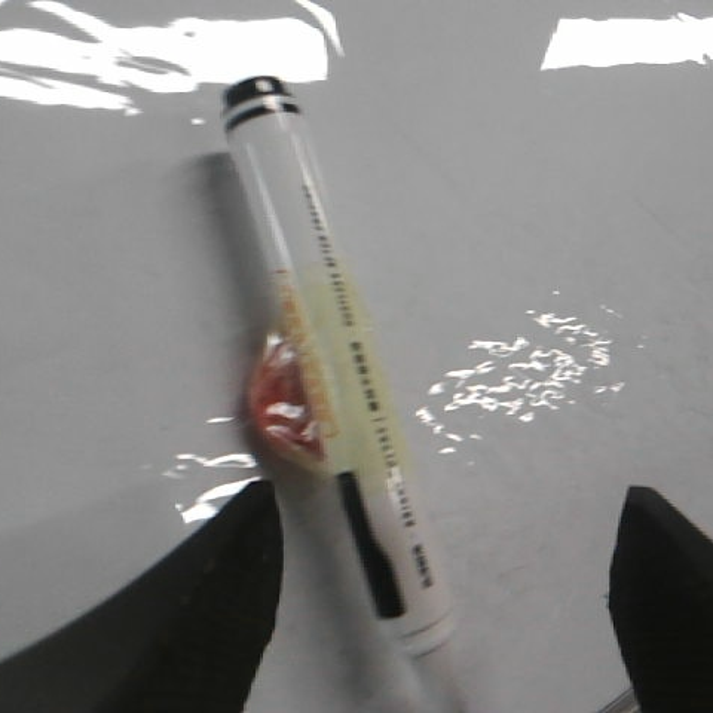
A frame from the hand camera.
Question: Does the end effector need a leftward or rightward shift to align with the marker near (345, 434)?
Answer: Left.

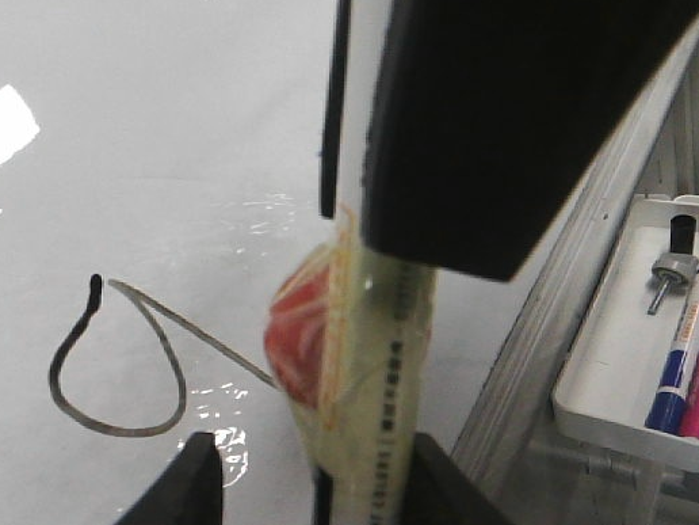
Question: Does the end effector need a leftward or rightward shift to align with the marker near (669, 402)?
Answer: Right.

